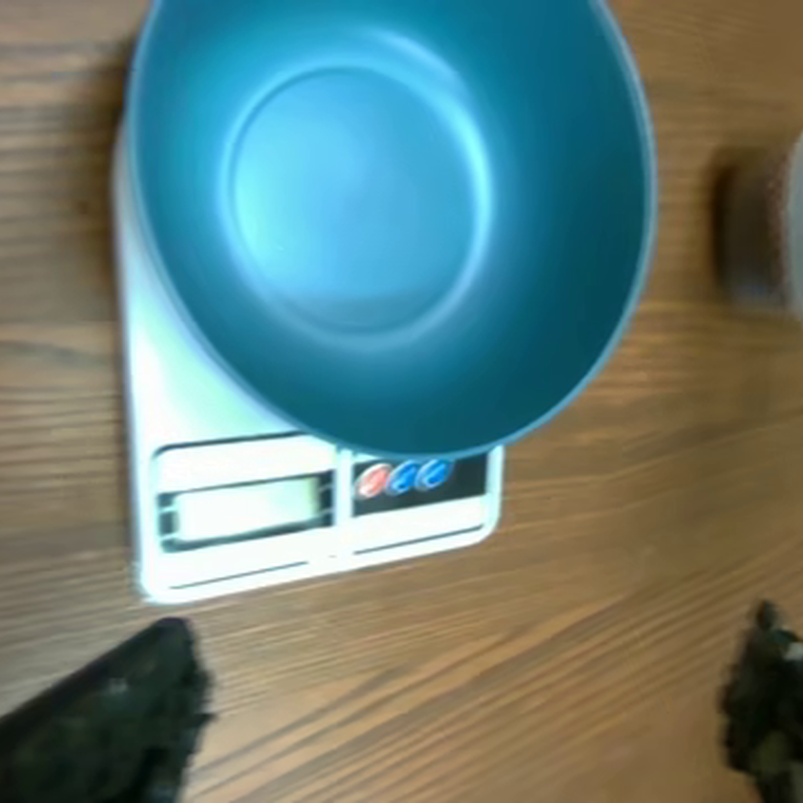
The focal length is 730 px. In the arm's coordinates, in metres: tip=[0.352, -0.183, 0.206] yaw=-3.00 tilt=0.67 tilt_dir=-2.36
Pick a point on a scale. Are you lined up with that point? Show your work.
Scale: pixel (268, 509)
Where the gripper would land if lowered straight down: (187, 459)
Offset right in the picture: about 0.030 m
Offset up in the picture: about -0.022 m
Picture right, in the arm's axes = (cos(yaw), sin(yaw)) = (cos(-3.00), sin(-3.00)) = (-0.990, -0.141)
Picture up, in the arm's axes = (-sin(yaw), cos(yaw)) = (0.141, -0.990)
Move = offset right * picture right + offset up * picture up = 0.030 * (-0.990, -0.141) + (-0.022) * (0.141, -0.990) = (-0.033, 0.018) m
New position = tip + move = (0.352, -0.183) + (-0.033, 0.018) = (0.319, -0.165) m
Length of the move = sqrt((-0.033)^2 + 0.018^2) = 0.038 m
Lined up (within 0.02 m)? 0.038 >= 0.02, so no
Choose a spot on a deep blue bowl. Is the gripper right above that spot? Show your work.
Deep blue bowl: pixel (393, 146)
Where the gripper would land if lowered straight down: (187, 459)
Offset right in the picture: about 0.071 m
Offset up in the picture: about 0.115 m
Picture right, in the arm's axes = (cos(yaw), sin(yaw)) = (cos(-3.00), sin(-3.00)) = (-0.990, -0.141)
Picture up, in the arm's axes = (-sin(yaw), cos(yaw)) = (0.141, -0.990)
Move = offset right * picture right + offset up * picture up = 0.071 * (-0.990, -0.141) + 0.115 * (0.141, -0.990) = (-0.054, -0.124) m
New position = tip + move = (0.352, -0.183) + (-0.054, -0.124) = (0.298, -0.307) m
Length of the move = sqrt((-0.054)^2 + (-0.124)^2) = 0.135 m
Lined up (within 0.02 m)? 0.135 >= 0.02, so no
